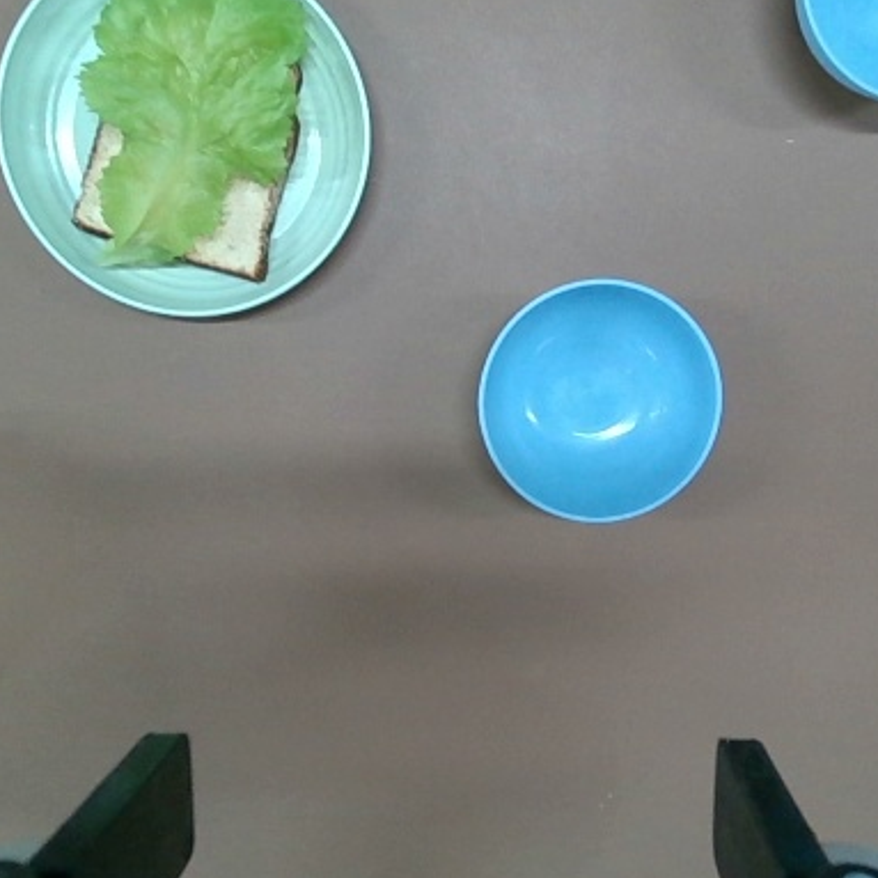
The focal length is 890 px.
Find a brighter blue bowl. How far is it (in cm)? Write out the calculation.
Location: (601, 379)
Opposite edges: (600, 280), (600, 521)
Size in pixels = 521 - 280 = 241 px
Actual size ~ 13.5 cm
Depth = focal length * actual size / size in pixels = 890 * 13.5 / 241 = 49.9 cm
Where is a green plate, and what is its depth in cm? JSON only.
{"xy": [44, 124], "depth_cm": 48.3}
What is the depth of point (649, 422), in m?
0.52
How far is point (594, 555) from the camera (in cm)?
55.7
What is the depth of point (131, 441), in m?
0.53
